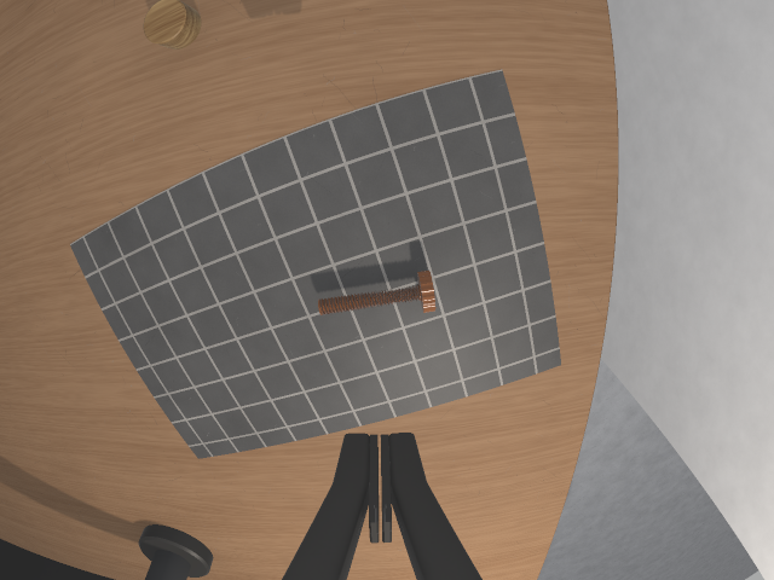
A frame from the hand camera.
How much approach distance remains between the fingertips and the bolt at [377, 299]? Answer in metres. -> Projected onto the approach axis, the distance from the fingertips to the bolt at [377, 299] comes to 0.120 metres.
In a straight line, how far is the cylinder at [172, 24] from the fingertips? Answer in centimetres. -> The cylinder at [172, 24] sits 22.1 centimetres from the gripper's fingertips.
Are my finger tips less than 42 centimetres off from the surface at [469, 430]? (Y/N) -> Y
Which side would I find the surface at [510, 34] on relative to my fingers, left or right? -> Relative to my fingers, the surface at [510, 34] is on my right.
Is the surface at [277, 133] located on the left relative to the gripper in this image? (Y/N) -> Y
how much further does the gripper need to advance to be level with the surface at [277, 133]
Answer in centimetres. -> The surface at [277, 133] lies ahead of the gripper tips, along the gripper axis, by 13.5 centimetres.
